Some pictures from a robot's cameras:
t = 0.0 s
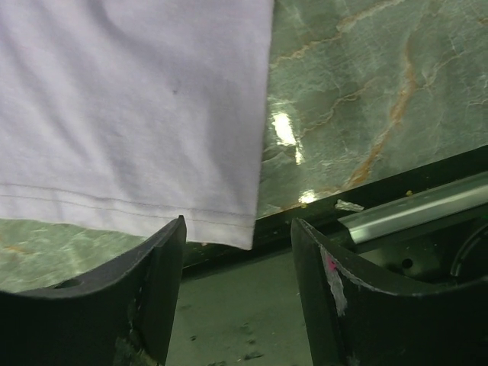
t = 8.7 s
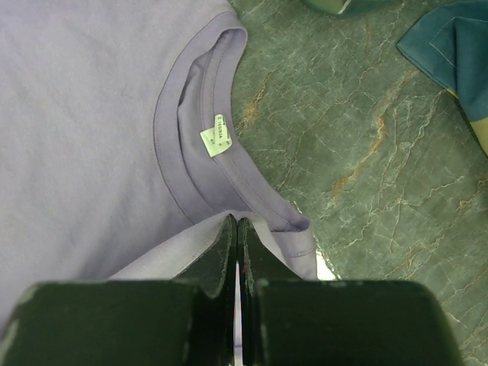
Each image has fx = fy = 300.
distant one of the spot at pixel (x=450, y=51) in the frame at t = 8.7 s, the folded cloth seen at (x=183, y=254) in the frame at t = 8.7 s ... the spot at pixel (x=450, y=51) in the frame at t = 8.7 s
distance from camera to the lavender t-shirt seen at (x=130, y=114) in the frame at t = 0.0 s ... 6 in
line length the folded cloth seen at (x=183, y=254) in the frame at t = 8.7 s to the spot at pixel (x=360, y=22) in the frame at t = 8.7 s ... 10 in
